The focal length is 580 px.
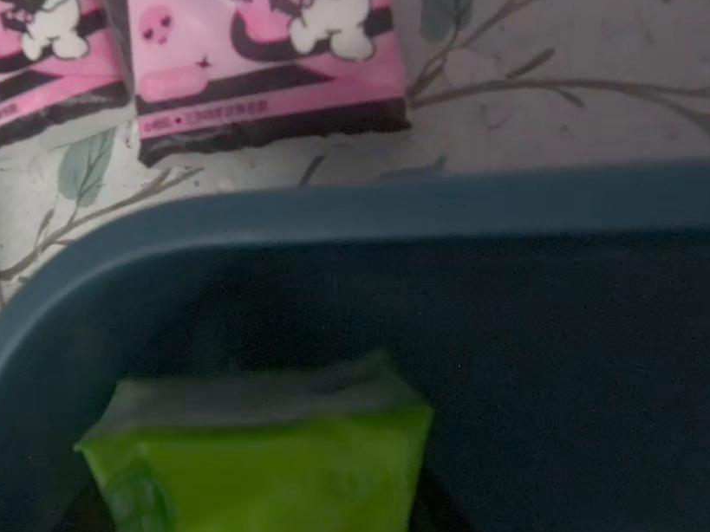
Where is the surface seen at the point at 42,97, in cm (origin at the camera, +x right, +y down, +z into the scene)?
(-6.7, -3.3, 11.2)

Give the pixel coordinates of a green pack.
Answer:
(266, 529)

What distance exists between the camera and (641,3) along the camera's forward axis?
113 millimetres

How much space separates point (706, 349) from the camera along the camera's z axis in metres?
0.117

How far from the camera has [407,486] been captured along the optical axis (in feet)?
0.267

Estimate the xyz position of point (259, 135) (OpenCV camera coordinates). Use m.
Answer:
(-0.018, -0.022, 0.103)

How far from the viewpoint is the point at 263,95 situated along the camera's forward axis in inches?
3.97

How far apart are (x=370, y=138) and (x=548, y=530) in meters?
0.079

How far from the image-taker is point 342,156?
0.420 ft

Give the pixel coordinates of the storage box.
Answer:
(609, 196)

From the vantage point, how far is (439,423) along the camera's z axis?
12.8cm

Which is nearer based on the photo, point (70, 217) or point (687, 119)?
point (687, 119)

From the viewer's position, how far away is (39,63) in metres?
0.111

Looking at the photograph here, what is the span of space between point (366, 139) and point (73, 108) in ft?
0.209

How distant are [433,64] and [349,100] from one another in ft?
0.101

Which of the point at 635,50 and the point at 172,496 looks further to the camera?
the point at 635,50

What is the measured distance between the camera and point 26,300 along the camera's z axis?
0.226 ft
